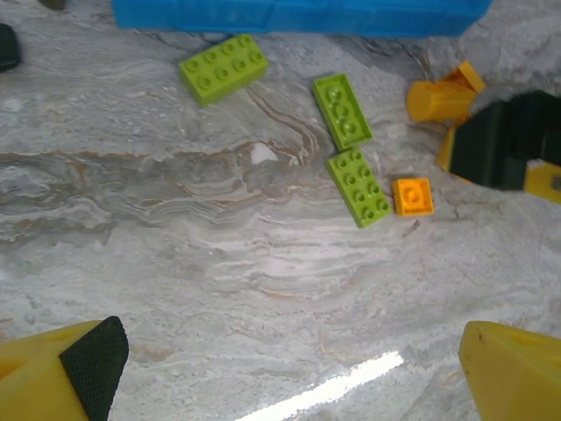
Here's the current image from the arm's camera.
camera proximity the small orange brick seen at [412, 192] vs the green studs-up brick seen at [223, 69] ... the green studs-up brick
object length the green studs-up brick seen at [223, 69] ... 6.5 cm
